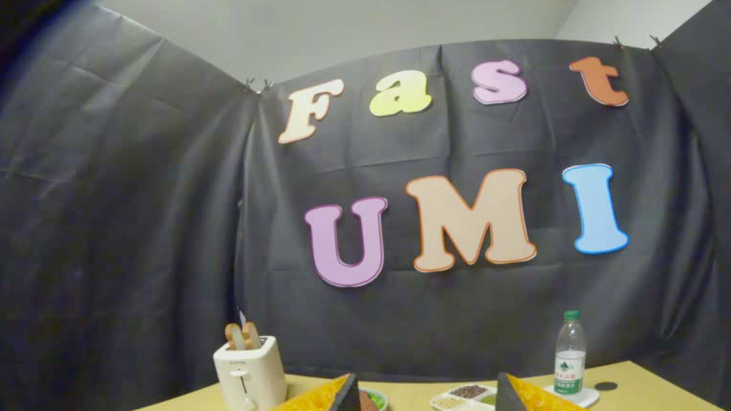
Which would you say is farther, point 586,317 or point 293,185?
point 293,185

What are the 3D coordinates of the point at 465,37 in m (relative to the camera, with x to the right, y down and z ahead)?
(0.487, -1.152, 1.529)

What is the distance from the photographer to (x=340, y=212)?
1.038 meters

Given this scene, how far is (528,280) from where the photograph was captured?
75.6 centimetres

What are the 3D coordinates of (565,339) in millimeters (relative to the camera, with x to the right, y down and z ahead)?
(363, 277, 444)

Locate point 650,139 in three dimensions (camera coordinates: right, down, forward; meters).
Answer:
(0.857, -0.303, 0.674)

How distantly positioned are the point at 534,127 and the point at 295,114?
2.992ft

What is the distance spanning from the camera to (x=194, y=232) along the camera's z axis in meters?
1.050

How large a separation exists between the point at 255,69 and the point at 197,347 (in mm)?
2070

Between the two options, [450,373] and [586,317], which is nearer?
[586,317]

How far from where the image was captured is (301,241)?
3.530ft

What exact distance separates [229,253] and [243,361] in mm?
645

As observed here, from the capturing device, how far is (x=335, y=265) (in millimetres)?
993

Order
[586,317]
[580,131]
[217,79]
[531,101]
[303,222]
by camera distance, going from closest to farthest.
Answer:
[586,317] → [580,131] → [531,101] → [303,222] → [217,79]

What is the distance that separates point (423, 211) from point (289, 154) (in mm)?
598

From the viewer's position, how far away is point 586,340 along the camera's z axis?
619 millimetres

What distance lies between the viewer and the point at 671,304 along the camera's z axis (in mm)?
512

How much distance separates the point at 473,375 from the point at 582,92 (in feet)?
3.701

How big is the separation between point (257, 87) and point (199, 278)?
1.016 meters

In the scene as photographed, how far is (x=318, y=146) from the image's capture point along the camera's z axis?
1154 mm

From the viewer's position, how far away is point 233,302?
1.075 m

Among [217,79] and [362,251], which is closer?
[362,251]

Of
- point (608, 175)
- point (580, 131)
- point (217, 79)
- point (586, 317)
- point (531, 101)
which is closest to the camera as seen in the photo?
point (586, 317)
